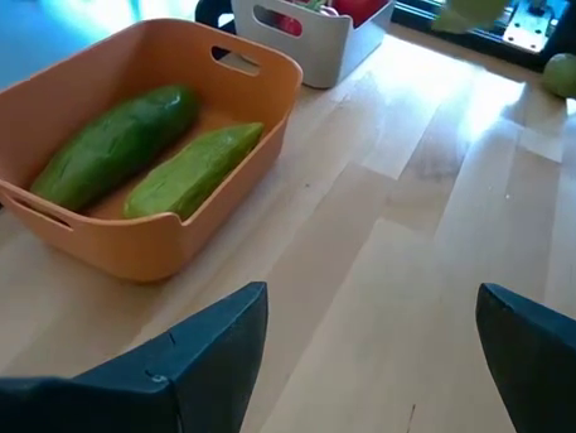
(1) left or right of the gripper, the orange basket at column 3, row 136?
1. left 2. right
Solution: 1
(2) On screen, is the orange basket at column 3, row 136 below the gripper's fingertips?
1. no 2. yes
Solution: 1
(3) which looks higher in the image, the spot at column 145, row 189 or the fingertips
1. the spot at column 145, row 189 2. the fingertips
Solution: 1
